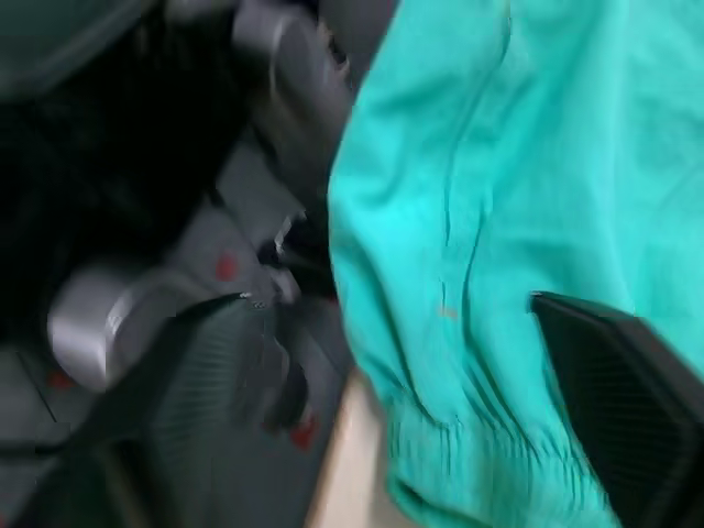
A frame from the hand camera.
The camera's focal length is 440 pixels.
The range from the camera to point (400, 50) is 14.1 centimeters.
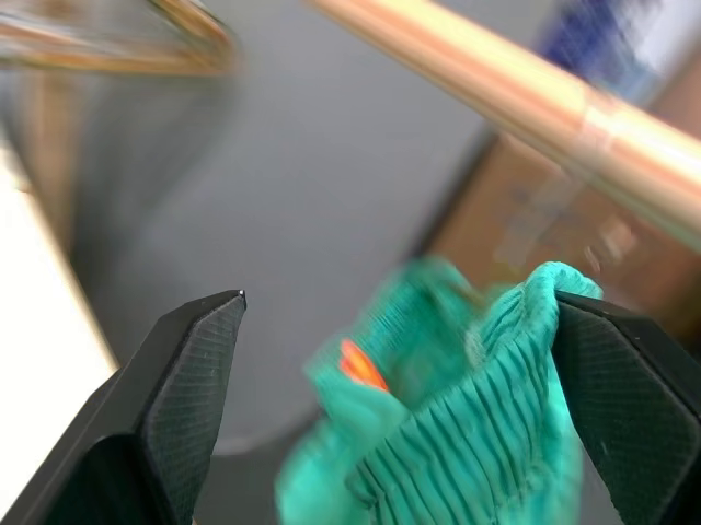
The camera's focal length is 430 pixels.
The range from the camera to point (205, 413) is 8.0 centimeters.
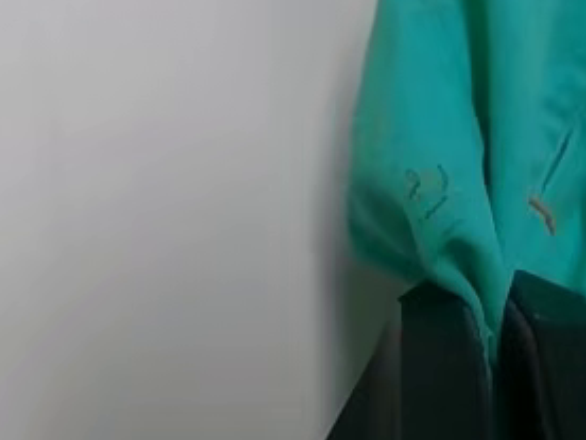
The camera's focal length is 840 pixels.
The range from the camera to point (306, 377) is 11.3 centimeters.
